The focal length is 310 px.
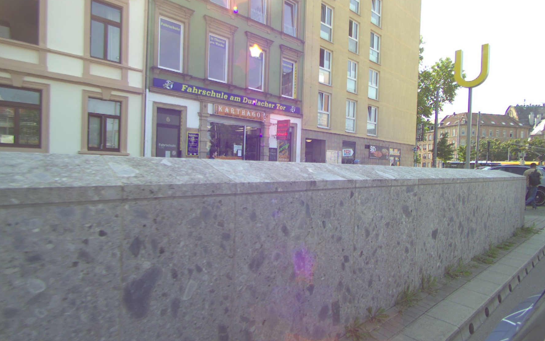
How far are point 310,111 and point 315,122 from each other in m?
0.80

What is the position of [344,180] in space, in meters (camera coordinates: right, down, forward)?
(0.57, 0.07, 2.43)

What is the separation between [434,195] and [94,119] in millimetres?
11839

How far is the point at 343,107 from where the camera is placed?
20.8 meters

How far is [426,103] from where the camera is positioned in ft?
139

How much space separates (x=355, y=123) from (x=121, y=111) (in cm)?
1574

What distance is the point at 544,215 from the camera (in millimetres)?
9256

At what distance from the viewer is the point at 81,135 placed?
10.8m

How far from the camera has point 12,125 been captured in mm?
9730

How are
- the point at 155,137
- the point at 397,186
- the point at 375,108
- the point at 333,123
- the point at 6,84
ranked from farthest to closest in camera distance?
the point at 375,108 > the point at 333,123 > the point at 155,137 > the point at 6,84 > the point at 397,186

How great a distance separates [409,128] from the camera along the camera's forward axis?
1081 inches

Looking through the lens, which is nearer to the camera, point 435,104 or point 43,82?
point 43,82

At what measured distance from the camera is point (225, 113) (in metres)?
14.6

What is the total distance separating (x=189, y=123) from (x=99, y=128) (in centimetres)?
355

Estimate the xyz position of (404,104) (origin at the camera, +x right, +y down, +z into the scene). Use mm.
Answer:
(11319, -5427, 26512)

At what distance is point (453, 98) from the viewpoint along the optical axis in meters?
42.5

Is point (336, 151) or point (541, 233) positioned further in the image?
point (336, 151)

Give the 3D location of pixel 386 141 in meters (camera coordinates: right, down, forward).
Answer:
(9.29, -2.29, 25.00)

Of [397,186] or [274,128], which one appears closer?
[397,186]

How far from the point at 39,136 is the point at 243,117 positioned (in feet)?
27.9

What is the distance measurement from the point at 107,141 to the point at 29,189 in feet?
39.3

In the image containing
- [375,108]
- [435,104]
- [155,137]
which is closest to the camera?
[155,137]

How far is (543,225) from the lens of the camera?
735 centimetres
